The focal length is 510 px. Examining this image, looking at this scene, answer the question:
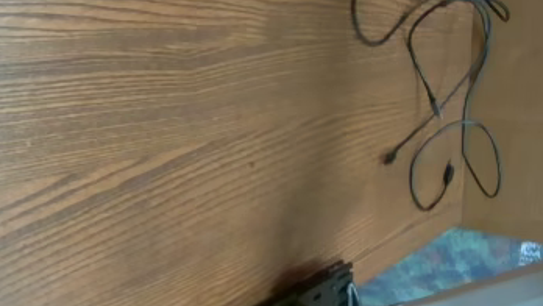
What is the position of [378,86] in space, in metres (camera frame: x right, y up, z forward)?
(0.143, 0.090, 0.737)

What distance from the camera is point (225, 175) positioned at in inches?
20.82

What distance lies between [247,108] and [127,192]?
0.169 m

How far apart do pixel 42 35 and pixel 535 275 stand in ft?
1.385

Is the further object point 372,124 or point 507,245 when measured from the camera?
point 507,245

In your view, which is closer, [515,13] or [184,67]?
[184,67]

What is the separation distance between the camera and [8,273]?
36.2 centimetres

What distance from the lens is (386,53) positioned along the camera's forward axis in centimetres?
74.5

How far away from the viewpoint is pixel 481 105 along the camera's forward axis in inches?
37.92

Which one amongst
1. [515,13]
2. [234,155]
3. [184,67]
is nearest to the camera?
[184,67]

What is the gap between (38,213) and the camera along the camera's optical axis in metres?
0.377

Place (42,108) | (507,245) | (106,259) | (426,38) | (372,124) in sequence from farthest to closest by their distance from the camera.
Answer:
1. (507,245)
2. (426,38)
3. (372,124)
4. (106,259)
5. (42,108)

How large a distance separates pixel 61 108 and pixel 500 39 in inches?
30.74

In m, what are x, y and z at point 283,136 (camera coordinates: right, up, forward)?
(0.011, 0.018, 0.593)

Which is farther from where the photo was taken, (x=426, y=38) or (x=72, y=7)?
(x=426, y=38)

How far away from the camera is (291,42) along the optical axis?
1.932 ft

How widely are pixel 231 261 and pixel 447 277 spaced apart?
0.669 metres

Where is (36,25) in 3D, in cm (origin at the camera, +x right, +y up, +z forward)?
(-17.6, 9.6, 36.6)

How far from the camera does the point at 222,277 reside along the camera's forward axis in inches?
21.28

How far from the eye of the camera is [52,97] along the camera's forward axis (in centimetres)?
38.0

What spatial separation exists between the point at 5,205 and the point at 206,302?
0.804 feet

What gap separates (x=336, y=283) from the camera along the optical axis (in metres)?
0.665

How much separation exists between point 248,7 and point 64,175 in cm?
26.0
